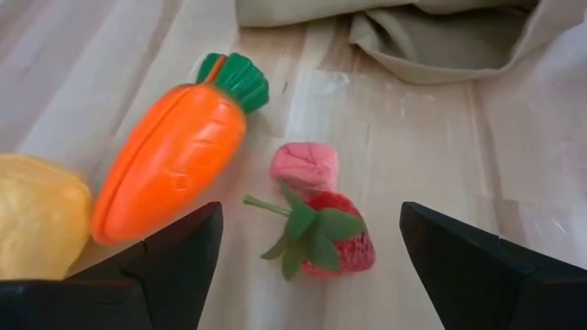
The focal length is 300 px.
* **TCP correction for the red strawberry seen at x=330, y=240 (mm; use signs: + is left and down):** (-2, +1)
